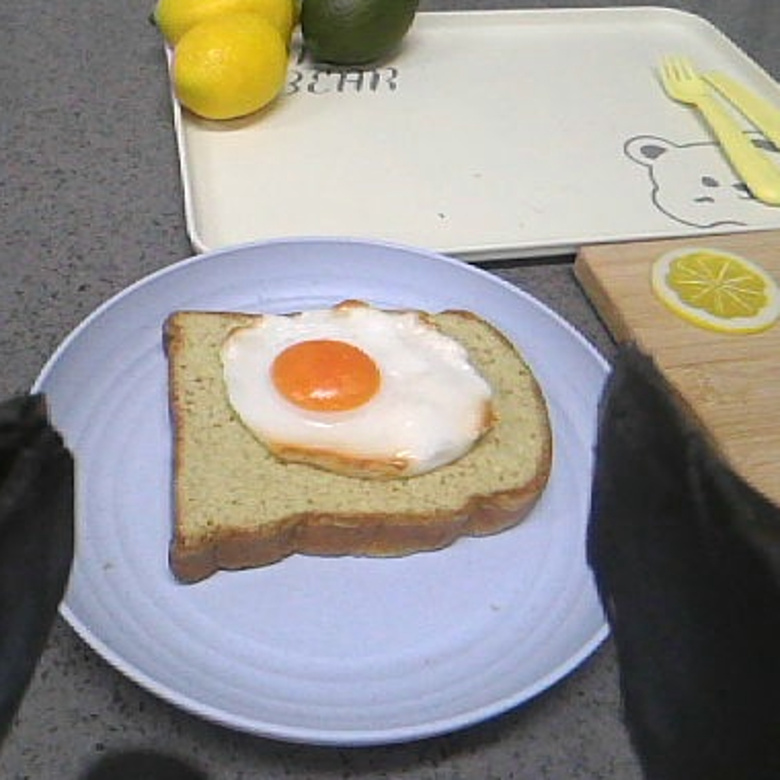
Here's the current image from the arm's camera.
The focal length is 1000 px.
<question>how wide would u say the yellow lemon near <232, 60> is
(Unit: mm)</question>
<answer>63 mm wide.</answer>
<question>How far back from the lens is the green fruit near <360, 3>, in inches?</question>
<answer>It's roughly 23.9 in from the lens.</answer>
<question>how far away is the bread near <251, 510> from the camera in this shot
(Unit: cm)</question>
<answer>33.7 cm from the camera.</answer>
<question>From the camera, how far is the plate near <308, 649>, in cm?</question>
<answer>About 32.1 cm.</answer>
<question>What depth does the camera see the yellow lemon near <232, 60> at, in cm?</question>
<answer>It's about 55.0 cm away.</answer>
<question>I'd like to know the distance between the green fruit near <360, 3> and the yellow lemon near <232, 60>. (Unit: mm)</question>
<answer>Close to 100 mm.</answer>
